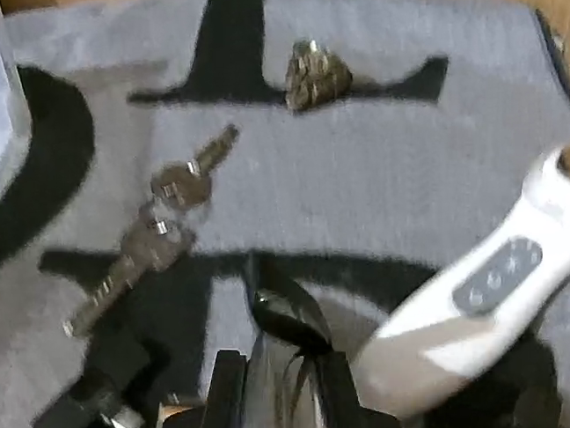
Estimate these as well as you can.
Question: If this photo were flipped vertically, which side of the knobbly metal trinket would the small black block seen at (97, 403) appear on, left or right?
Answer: Left

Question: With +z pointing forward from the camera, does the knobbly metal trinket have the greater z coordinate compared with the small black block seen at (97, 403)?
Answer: Yes

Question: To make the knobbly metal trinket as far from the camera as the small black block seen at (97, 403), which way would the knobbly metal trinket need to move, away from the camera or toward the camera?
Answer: Toward the camera

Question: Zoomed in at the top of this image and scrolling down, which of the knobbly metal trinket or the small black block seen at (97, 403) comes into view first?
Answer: The knobbly metal trinket

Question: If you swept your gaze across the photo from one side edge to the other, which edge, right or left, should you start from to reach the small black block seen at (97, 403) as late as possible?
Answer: Right

